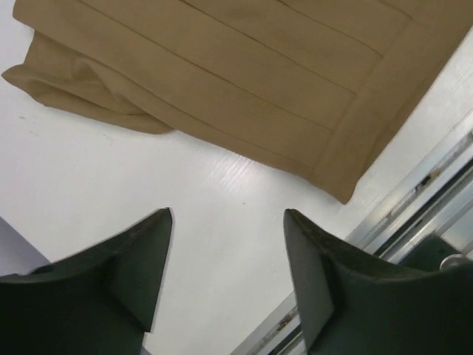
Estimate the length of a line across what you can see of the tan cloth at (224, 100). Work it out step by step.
Physical size ~ 40.9 cm
Edge pixels: (38, 100), (418, 100)
Size in the image = 418 - 38 = 380 px
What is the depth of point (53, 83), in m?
0.32
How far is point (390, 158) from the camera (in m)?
0.28
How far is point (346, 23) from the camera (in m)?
0.26
